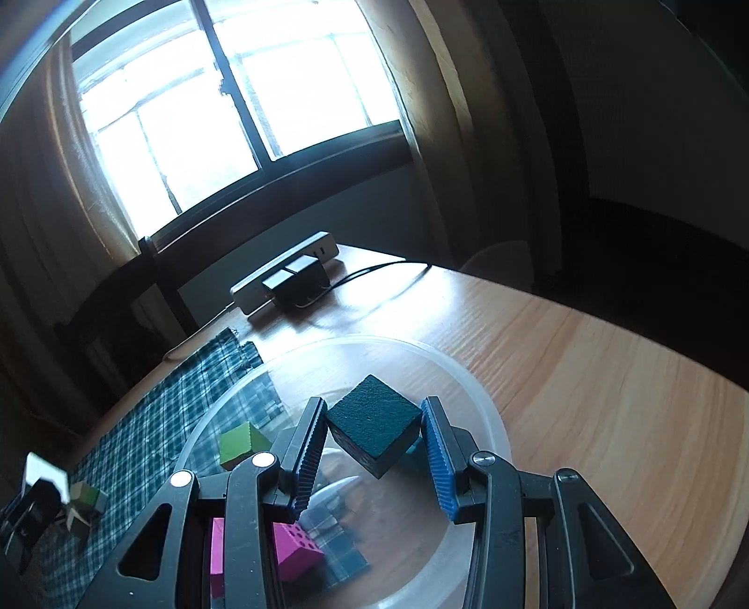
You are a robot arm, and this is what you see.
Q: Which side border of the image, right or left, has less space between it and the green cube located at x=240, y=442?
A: Left.
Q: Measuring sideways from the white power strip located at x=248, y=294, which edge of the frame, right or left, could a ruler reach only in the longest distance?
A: Right.
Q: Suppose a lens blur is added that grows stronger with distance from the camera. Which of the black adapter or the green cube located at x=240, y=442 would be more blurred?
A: The black adapter.
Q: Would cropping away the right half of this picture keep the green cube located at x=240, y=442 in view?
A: Yes.
